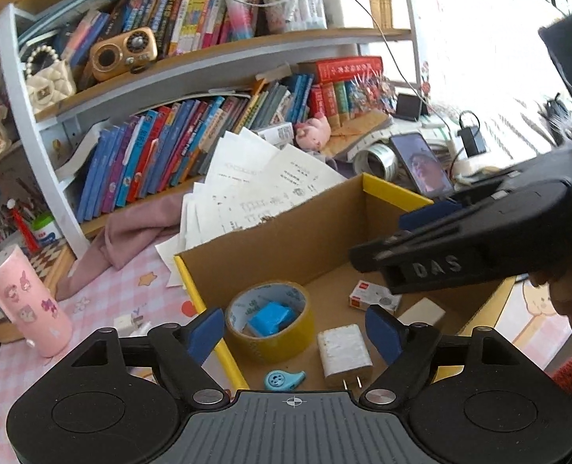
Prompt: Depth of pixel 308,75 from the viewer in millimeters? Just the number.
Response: 653

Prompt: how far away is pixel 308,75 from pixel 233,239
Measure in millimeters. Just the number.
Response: 548

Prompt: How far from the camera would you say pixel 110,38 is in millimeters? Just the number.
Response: 434

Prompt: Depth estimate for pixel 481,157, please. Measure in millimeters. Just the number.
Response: 489

